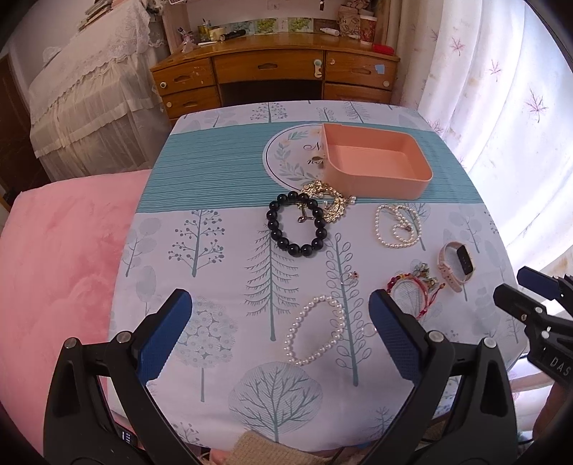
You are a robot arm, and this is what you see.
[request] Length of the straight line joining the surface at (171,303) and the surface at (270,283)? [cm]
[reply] 17.3 cm
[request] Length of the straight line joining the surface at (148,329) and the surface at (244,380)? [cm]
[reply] 17.8 cm
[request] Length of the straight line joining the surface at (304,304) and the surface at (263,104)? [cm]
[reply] 47.0 cm
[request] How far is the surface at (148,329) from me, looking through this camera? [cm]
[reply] 6.9 cm
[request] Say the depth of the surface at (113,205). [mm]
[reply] 510 mm
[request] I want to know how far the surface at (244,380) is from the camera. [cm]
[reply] 19.4 cm
